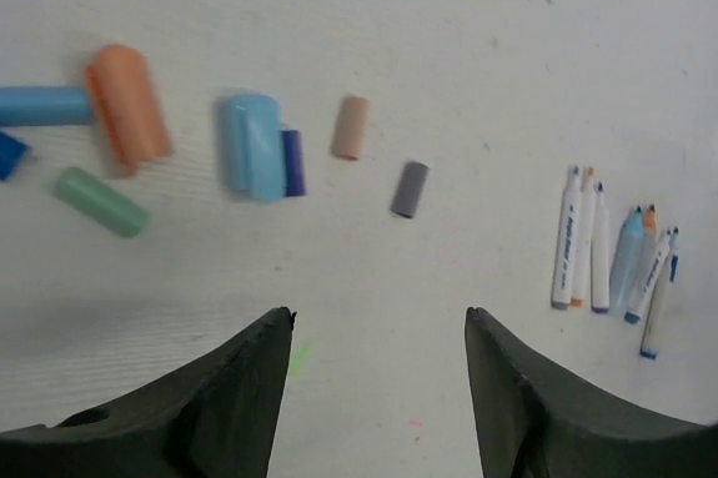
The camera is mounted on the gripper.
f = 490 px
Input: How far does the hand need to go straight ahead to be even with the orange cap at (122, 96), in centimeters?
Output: About 6.5 cm.
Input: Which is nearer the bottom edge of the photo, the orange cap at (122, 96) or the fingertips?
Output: The fingertips.
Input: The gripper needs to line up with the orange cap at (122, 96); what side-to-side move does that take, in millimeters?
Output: 89 mm left.
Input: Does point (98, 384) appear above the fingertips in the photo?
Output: No.
